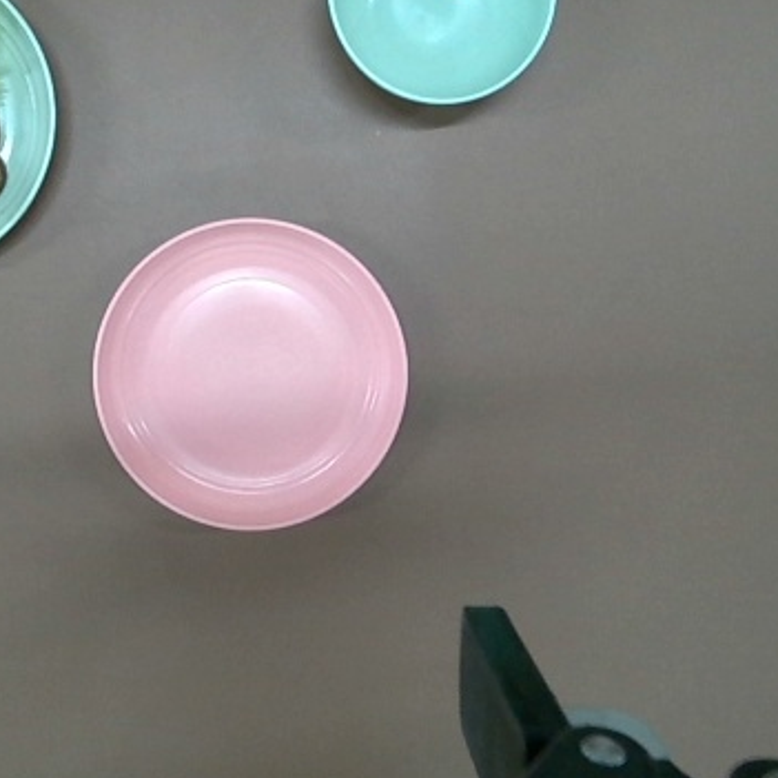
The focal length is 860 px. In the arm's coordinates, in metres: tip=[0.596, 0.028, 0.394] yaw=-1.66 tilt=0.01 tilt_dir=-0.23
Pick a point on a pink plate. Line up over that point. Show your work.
Pink plate: pixel (249, 349)
Going straight down, the gripper lands at: (248, 347)
Error right in the image ≈ 0.000 m
Error up in the image ≈ -0.002 m
Image right, in the arm's axes = (cos(yaw), sin(yaw)) = (cos(-1.66), sin(-1.66)) = (-0.089, -0.996)
Image up, in the arm's axes = (-sin(yaw), cos(yaw)) = (0.996, -0.089)
Move = error right × image right + error up × image up = 0.000 × (-0.089, -0.996) + (-0.002) × (0.996, -0.089) = (-0.002, 0.000) m
Target = tip + move = (0.596, 0.028) + (-0.002, 0.000) = (0.594, 0.028) m
Distance to move = √((-0.002)² + 0.000²) = 0.002 m
Lined up already (within 0.02 m)? 0.002 < 0.02, so yes
